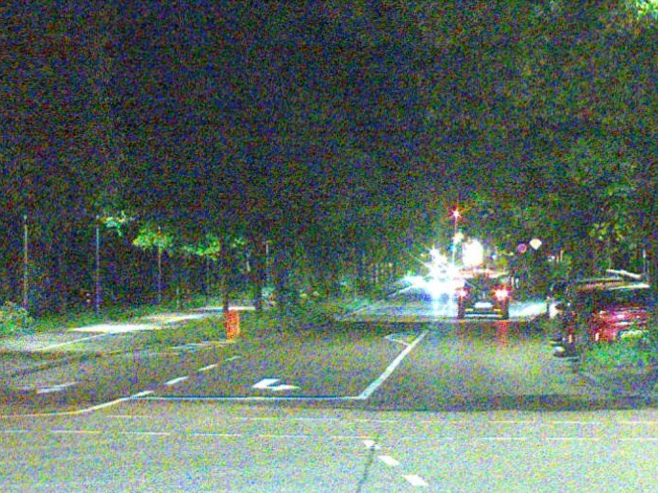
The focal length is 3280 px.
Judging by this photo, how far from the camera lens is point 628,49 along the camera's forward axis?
132 feet

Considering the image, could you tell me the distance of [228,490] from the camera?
2378cm

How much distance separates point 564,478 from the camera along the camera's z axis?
26.1m

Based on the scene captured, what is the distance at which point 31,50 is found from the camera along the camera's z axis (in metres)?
68.2

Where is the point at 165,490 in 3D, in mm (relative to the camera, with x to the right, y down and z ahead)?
(-1182, 1750, 23676)

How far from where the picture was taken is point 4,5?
204 feet

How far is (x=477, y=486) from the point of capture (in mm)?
24783

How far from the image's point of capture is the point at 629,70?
4030 cm

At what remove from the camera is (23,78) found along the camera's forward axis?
67.6 m

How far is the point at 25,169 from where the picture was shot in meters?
67.0
